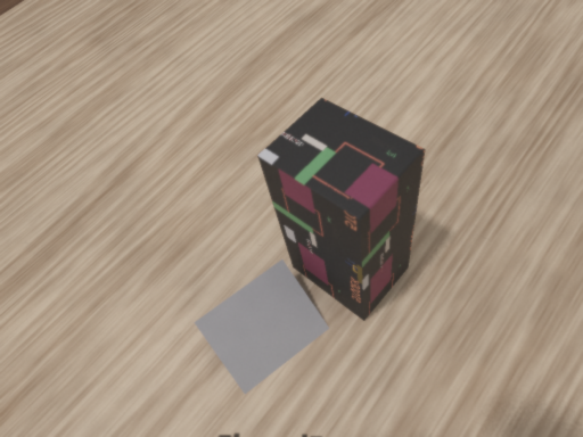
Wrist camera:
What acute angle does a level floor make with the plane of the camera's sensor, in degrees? around 34 degrees
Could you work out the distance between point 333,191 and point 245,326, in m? around 0.14 m
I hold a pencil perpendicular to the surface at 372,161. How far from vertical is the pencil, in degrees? around 0 degrees
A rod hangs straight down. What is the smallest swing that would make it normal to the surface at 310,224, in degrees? around 90 degrees
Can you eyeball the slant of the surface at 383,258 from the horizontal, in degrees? around 90 degrees
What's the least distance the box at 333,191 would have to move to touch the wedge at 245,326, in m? around 0.01 m
